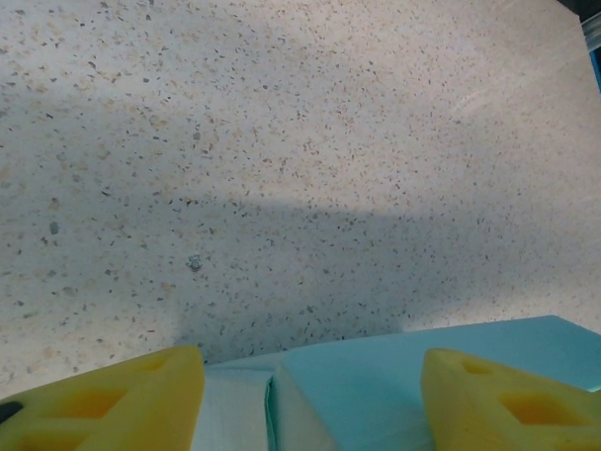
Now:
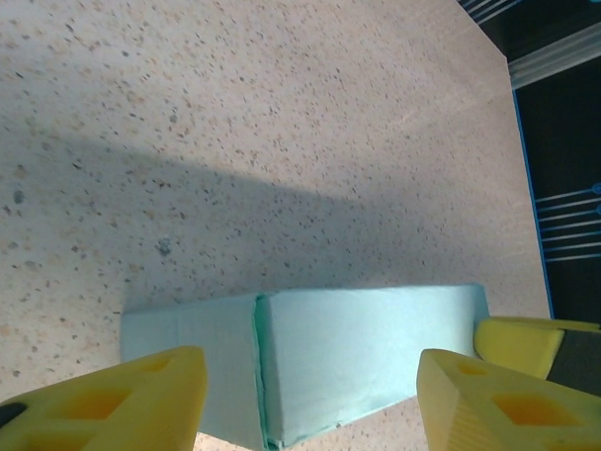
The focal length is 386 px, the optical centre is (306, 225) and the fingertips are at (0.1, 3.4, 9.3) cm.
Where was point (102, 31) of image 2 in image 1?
[122, 62]
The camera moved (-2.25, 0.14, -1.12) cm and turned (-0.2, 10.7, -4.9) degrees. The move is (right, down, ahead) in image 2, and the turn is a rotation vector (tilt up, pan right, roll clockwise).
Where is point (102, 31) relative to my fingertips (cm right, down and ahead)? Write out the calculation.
Same point in image 1: (122, 62)
Lens distortion: small
Without the rotation = (122, 62) rotated by (0.2, -10.7, 4.9) degrees = (41, 21)
Parallax in x = 41 - 102 = -61 px
Pixels from centre = 41 - 306 = -265 px
Depth = (focal length * move right - pixels from centre * move ahead) / parallax = (386 * (-2.25) - (-265) * (-1.12)) / (-61) = (-868.5 - 296.8) / (-61) = -1165.3 / (-61) = 19.1 cm
Right of the camera: about -10.3 cm
Down from the camera: about -9.8 cm
Offset = (right, down, depth) - fingertips = (-10.3, -9.8, 19.1) - (0.1, 3.4, 9.3) = (-10.4, -13.2, 9.8) cm
Between the fingers? no
